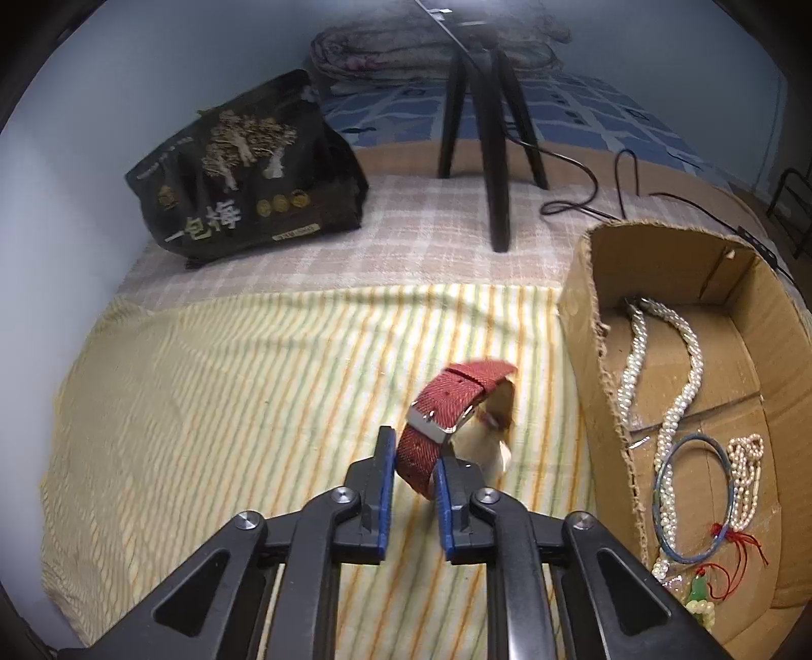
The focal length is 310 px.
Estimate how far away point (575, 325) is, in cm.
13.2
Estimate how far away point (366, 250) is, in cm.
23.6
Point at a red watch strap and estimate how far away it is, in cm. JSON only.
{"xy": [447, 417], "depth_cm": 10.3}
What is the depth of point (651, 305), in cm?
14.9
